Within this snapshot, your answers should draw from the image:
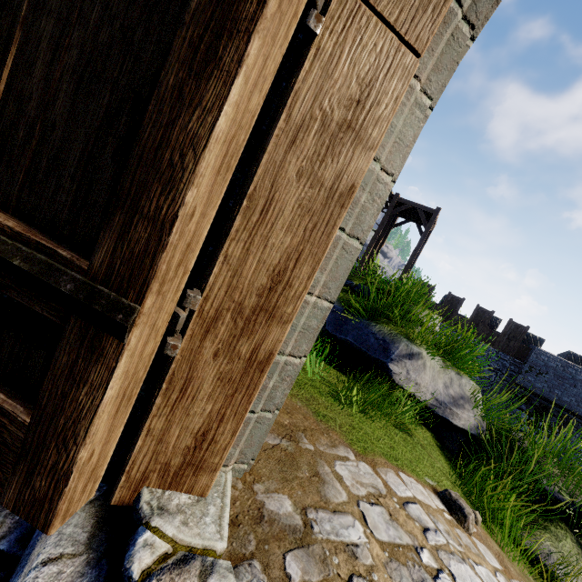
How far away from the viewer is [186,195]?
0.84 meters

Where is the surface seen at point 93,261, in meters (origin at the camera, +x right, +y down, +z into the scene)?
(-0.61, -0.09, 0.90)

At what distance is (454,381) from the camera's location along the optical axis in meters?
4.50

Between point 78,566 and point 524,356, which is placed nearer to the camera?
point 78,566

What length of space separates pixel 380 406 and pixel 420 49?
332cm

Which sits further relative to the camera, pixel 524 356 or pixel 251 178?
pixel 524 356

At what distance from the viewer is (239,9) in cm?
78

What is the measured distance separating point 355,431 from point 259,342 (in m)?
2.05

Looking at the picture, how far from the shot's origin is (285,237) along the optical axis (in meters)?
1.18

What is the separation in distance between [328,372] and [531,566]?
2.75m

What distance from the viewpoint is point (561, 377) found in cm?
1750

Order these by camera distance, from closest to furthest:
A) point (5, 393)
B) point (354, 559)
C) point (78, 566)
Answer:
point (5, 393) < point (78, 566) < point (354, 559)

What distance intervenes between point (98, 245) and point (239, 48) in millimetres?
696

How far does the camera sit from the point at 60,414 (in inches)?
37.6

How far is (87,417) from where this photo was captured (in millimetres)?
940

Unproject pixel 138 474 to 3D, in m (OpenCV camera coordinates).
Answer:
(-0.66, 0.80, 1.26)

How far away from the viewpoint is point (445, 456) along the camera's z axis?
3998 mm

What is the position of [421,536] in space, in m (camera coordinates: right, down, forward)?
(0.85, 1.61, 1.90)

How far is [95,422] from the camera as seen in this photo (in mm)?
940

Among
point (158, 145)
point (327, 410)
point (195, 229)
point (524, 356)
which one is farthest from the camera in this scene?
point (524, 356)

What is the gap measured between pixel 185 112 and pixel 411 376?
4.23m

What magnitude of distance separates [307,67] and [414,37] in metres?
0.45

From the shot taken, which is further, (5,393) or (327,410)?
(327,410)
